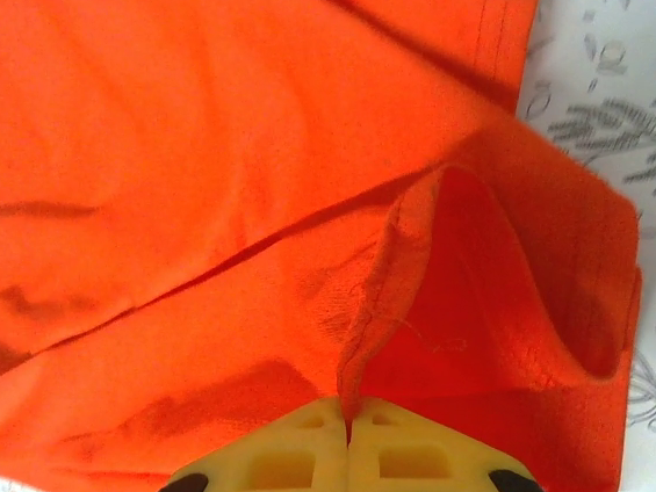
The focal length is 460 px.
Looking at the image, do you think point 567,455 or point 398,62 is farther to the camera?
point 398,62

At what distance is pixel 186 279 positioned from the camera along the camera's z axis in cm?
20.2

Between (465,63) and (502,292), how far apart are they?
3.00 inches

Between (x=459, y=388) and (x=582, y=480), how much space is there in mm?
42

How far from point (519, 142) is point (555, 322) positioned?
55 millimetres

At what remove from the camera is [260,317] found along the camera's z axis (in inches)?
7.13

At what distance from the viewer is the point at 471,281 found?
143mm

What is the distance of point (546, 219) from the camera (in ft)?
0.439

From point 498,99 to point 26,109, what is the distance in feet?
0.864

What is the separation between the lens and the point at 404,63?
0.153m

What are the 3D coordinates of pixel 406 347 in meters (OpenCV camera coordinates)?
(0.026, 0.033, 0.146)

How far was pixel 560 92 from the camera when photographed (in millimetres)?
137

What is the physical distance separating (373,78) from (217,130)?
0.073 m

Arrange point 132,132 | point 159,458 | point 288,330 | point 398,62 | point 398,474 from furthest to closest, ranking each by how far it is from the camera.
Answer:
point 132,132, point 159,458, point 288,330, point 398,62, point 398,474

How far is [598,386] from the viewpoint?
0.414 ft

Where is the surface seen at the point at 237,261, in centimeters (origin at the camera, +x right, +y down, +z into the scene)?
(-3.8, 0.7, 19.0)

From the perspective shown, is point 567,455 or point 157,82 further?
point 157,82

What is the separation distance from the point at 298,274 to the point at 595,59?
12.0cm

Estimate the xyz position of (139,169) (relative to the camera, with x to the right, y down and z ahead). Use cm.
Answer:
(-9.1, -3.7, 22.1)

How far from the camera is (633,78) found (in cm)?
12.7

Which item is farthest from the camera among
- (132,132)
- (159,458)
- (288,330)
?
(132,132)

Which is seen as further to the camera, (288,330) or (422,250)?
(288,330)

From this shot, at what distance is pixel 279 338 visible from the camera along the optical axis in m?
0.178
